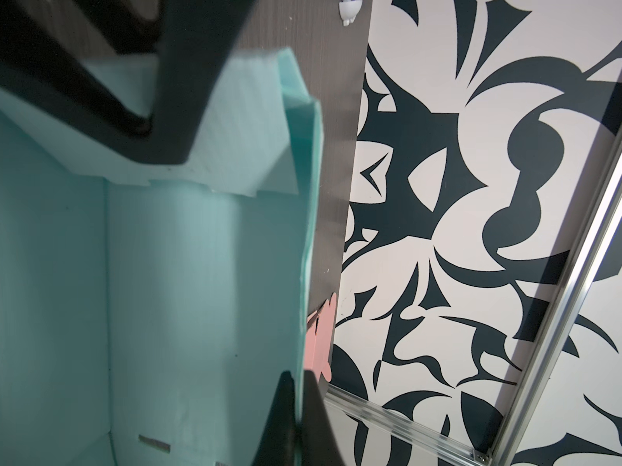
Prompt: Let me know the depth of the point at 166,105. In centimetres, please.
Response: About 6.0 cm from the camera.

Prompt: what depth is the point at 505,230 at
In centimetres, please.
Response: I'd estimate 51.9 cm.

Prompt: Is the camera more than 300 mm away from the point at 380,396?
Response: Yep

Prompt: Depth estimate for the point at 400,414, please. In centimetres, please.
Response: Maybe 71.6 cm.

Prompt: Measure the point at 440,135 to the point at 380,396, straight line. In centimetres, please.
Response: approx 63.6 cm

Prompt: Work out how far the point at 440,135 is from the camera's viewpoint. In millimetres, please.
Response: Roughly 515 mm from the viewpoint.

